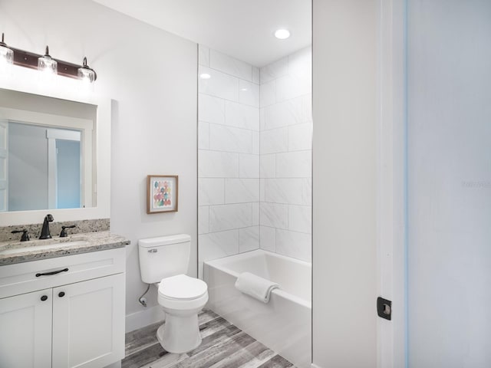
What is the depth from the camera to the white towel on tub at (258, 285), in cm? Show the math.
Opposite edges: (236, 278), (270, 293)
Real size across the view ≈ 30.2 cm
Size in the image = √((270 - 236)² + (293 - 278)²) = 37 px
Focal length ≈ 270 px
Depth = focal length × real size / size in the image = 270 × 30.2 / 37 = 220.4 cm
